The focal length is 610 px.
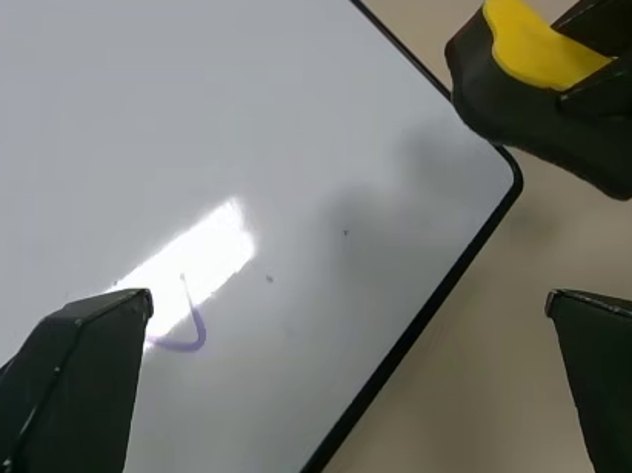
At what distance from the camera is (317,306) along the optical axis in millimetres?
177

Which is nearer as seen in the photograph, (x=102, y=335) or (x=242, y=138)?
(x=102, y=335)

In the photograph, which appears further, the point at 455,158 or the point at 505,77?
the point at 455,158

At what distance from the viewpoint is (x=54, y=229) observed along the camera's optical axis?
0.155 meters

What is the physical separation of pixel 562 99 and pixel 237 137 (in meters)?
0.096

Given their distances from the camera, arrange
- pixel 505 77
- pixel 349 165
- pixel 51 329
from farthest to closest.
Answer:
pixel 349 165 → pixel 505 77 → pixel 51 329

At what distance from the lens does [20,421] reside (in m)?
0.061

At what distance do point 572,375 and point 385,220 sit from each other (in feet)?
0.356

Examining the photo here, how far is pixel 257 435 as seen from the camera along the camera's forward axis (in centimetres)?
15.1

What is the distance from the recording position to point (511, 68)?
145 millimetres

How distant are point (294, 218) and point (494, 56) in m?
0.075

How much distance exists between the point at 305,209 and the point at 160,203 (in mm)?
45

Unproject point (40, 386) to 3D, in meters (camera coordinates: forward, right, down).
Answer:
(0.065, -0.030, 0.017)

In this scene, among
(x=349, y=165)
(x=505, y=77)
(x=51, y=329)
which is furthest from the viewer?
(x=349, y=165)

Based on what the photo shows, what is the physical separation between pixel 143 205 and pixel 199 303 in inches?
1.28

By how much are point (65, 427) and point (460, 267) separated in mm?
157

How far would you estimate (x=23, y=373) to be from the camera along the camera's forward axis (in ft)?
0.221

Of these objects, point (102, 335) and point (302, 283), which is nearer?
point (102, 335)

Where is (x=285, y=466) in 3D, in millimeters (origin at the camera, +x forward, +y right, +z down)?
(150, -8, 58)

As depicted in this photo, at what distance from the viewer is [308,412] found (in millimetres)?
160

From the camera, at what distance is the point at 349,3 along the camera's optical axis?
0.792ft

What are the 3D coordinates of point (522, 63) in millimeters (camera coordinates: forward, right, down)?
(148, 50, -42)

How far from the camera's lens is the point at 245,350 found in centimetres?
16.1
